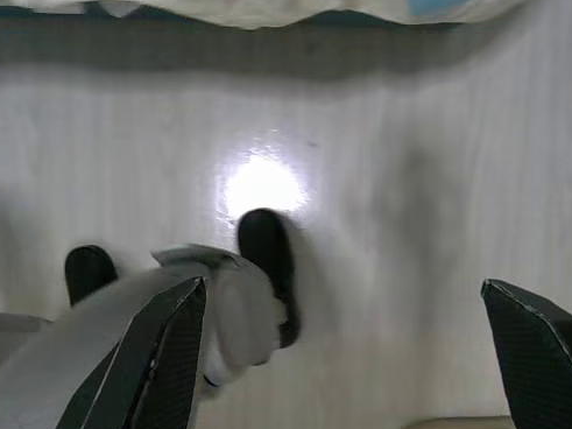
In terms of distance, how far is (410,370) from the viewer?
25.49 inches

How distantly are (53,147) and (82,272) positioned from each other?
17.8cm

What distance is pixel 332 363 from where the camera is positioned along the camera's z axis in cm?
65.7

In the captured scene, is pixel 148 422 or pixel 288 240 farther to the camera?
pixel 288 240

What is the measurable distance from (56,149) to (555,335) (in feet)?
2.31

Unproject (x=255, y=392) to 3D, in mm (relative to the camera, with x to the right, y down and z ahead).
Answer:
(-44, 258, 678)

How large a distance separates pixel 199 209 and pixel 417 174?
29.6 centimetres

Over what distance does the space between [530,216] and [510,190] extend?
1.69 inches

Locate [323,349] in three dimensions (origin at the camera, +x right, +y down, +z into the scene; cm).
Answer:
(5.3, 19.0, 65.6)

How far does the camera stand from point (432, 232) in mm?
618

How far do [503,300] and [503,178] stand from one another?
55.3 centimetres

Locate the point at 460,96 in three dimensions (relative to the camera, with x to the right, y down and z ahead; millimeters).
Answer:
(222, -150, 593)

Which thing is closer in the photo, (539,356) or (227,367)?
(539,356)

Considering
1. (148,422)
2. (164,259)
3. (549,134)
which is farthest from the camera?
(549,134)

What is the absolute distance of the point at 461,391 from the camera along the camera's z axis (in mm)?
641

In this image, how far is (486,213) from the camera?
0.60 m

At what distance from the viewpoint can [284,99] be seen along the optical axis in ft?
2.01

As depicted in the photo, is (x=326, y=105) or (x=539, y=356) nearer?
(x=539, y=356)

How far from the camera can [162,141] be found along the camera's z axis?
646mm

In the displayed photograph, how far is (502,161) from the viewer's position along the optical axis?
1.956ft

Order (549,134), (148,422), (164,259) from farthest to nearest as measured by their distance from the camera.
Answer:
(549,134) → (164,259) → (148,422)

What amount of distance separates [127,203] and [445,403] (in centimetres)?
52.7

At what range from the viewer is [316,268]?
641 millimetres
